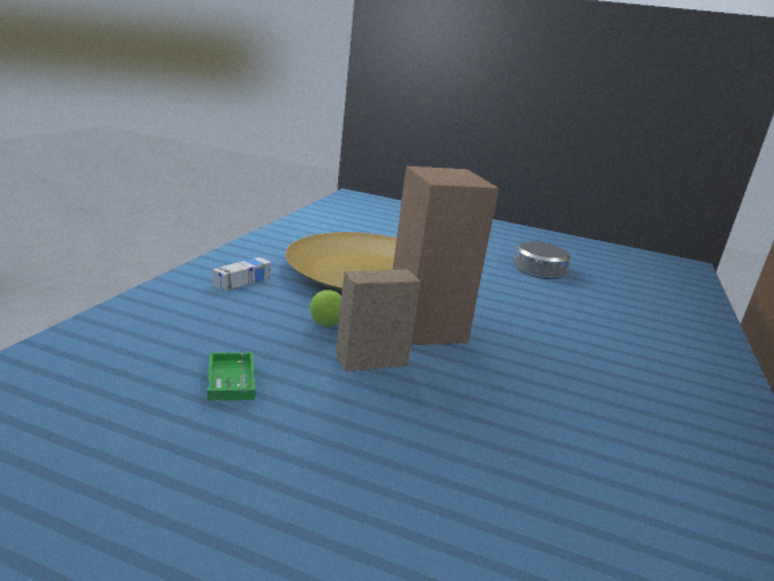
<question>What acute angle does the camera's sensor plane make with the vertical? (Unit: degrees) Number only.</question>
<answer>23</answer>
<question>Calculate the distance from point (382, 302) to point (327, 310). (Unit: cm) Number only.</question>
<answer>10</answer>
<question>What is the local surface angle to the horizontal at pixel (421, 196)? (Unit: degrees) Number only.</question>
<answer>90</answer>
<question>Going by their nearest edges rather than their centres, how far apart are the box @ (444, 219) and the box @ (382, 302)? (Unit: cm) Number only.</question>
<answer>2</answer>
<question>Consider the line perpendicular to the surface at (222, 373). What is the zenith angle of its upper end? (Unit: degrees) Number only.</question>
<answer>0</answer>
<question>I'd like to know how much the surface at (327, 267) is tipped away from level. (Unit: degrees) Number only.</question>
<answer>0</answer>
